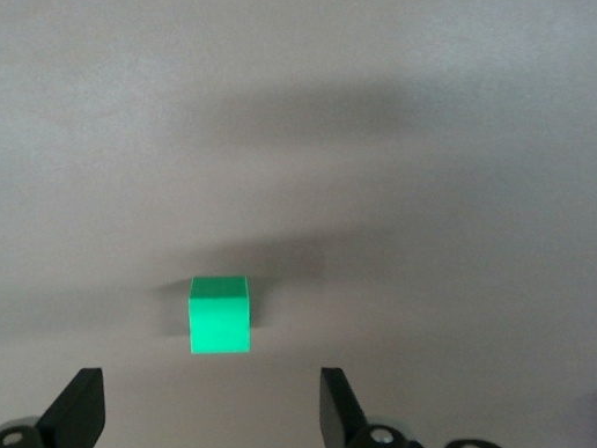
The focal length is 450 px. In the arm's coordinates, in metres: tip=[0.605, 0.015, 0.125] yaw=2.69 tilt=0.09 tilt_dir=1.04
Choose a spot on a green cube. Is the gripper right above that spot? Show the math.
Green cube: pixel (219, 314)
Going straight down, the gripper lands at: (222, 316)
Error right in the picture ≈ -0.002 m
Error up in the picture ≈ 0.001 m
Picture right, in the arm's axes = (cos(yaw), sin(yaw)) = (cos(2.69), sin(2.69)) = (-0.900, 0.436)
Picture up, in the arm's axes = (-sin(yaw), cos(yaw)) = (-0.436, -0.900)
Move = error right * picture right + error up * picture up = -0.002 * (-0.900, 0.436) + 0.001 * (-0.436, -0.900) = (0.001, -0.002) m
Goal = tip + move = (0.605, 0.015) + (0.001, -0.002) = (0.606, 0.013) m
Length of the move = sqrt(0.001^2 + (-0.002)^2) = 0.002 m
Lined up (within 0.02 m)? 0.002 < 0.02, so yes
